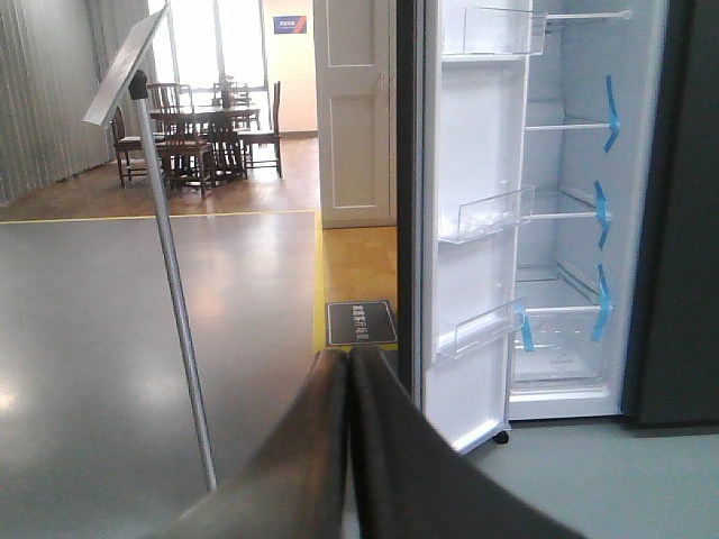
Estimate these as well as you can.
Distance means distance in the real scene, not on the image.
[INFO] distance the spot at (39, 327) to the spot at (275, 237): 1.6 m
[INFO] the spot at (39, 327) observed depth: 2.5 m
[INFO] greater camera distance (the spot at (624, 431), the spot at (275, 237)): the spot at (275, 237)
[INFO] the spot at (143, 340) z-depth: 2.3 m
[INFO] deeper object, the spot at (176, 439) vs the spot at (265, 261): the spot at (265, 261)
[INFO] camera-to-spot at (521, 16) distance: 1.2 m
